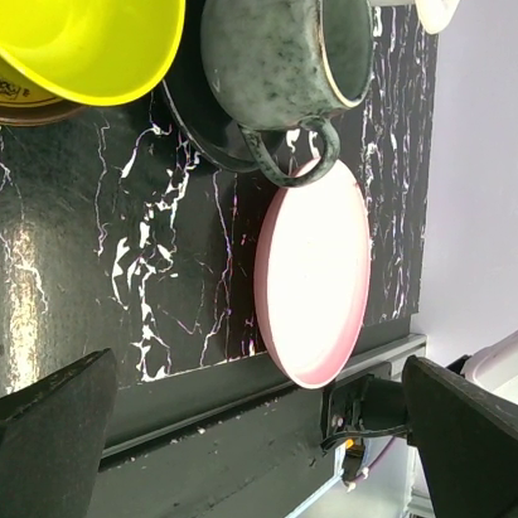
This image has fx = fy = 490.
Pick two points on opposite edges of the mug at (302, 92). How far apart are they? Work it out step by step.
True size: about 9.5 cm
Edge pixels: (211, 92), (367, 92)
Size in the image = 367 - 211 = 156 px
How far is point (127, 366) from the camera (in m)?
0.28
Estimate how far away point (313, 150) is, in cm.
44.4
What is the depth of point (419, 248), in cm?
76.3
